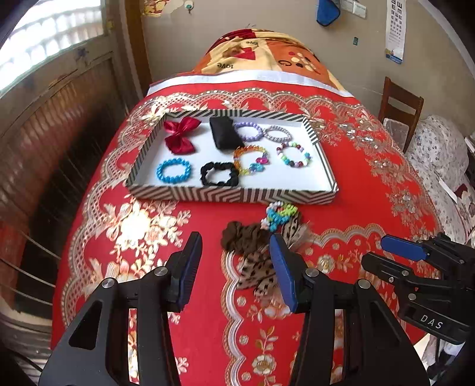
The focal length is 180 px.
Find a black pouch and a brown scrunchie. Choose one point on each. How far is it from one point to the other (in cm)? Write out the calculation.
Black pouch: at (223, 137), depth ≈ 32.7 cm
Brown scrunchie: at (242, 237), depth ≈ 22.6 cm
Offset across the image ≈ 16.4 cm
Depth offset = 32.7 − 22.6 = 10.1 cm
Total distance = √(offset across the image² + depth offset²) = √(16.4² + 10.1²) = 19.3 cm
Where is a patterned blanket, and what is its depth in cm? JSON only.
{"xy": [267, 56], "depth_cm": 50.9}
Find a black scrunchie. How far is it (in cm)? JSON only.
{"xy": [219, 174], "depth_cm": 30.9}
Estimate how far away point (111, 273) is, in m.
0.203
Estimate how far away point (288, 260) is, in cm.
9.0
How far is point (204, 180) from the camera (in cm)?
28.7
